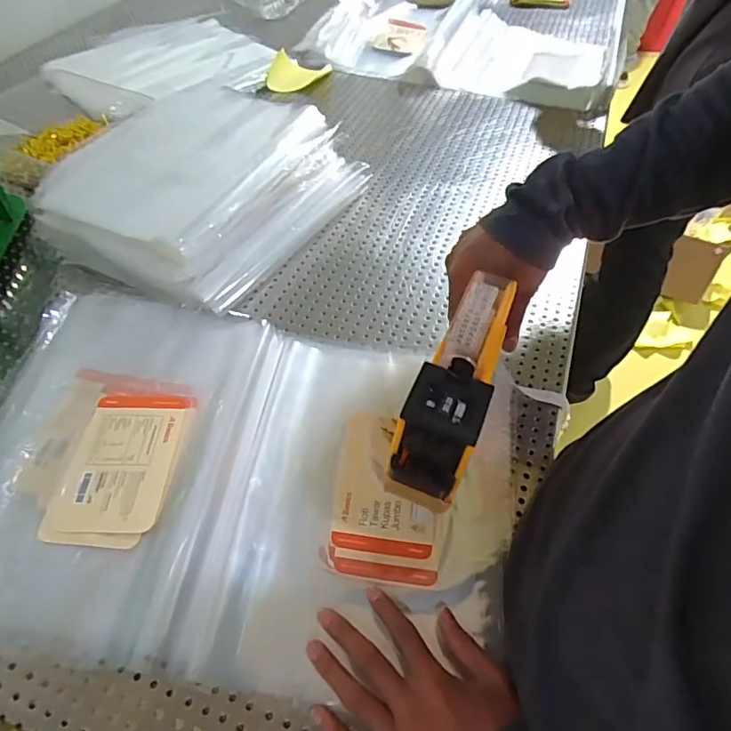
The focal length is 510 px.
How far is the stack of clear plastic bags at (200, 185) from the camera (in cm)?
63.8
